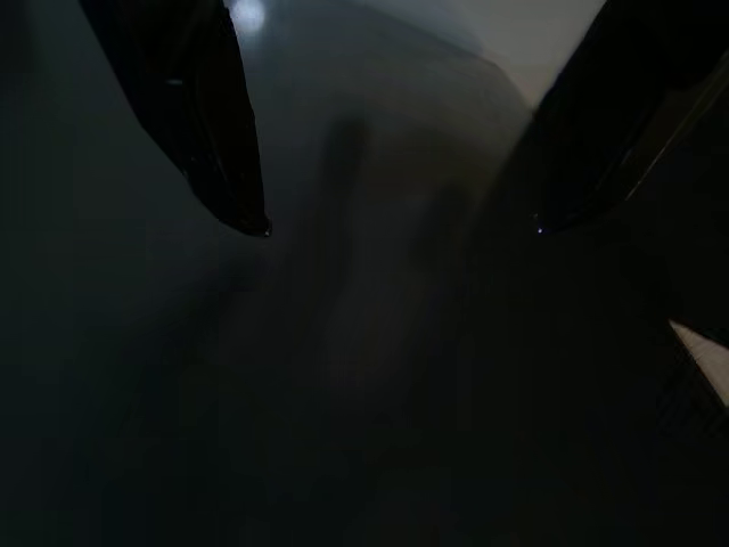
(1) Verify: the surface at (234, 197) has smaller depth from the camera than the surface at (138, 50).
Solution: no
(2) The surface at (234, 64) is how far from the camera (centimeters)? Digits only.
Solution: 8.5
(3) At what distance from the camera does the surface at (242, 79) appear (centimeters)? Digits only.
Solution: 9.2
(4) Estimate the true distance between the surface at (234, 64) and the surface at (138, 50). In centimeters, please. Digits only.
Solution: 2.4
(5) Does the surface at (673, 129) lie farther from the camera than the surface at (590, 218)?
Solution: no
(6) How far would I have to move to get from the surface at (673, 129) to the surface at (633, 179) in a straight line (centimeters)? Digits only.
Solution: 1.2
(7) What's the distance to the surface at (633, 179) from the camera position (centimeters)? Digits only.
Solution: 8.1
